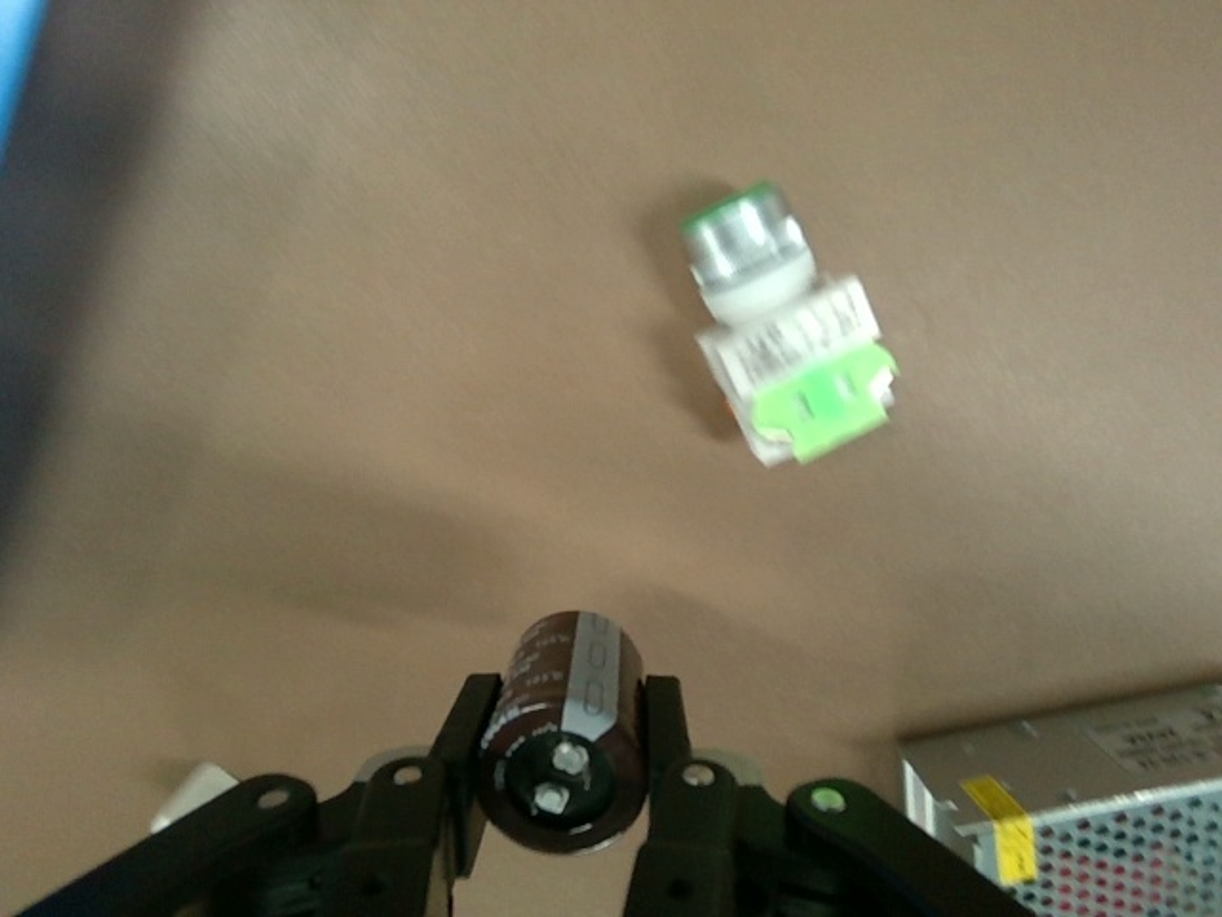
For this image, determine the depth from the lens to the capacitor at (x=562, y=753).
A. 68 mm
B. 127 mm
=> B.
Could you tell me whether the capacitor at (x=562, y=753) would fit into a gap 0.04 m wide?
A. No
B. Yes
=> B.
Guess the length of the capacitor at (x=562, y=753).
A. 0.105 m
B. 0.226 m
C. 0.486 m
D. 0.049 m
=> D.
